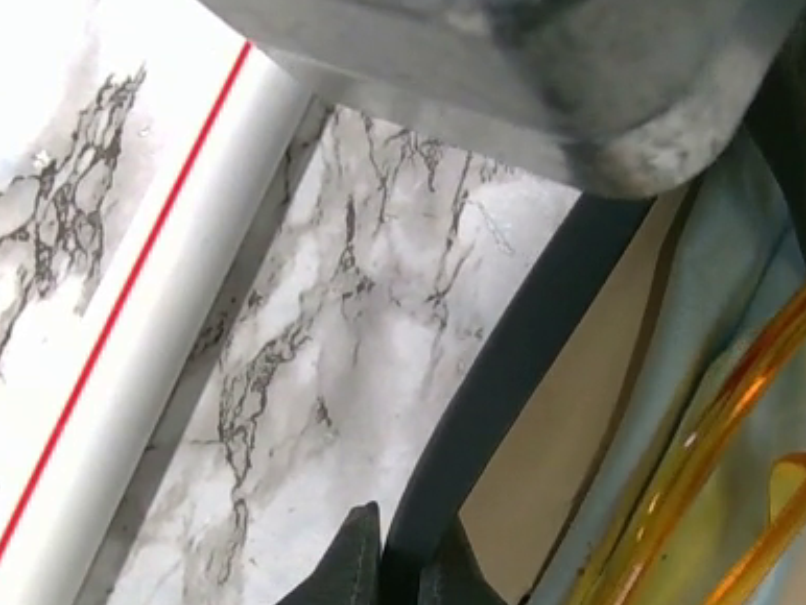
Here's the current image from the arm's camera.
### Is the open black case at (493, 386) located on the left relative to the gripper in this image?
No

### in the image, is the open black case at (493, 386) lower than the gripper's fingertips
No

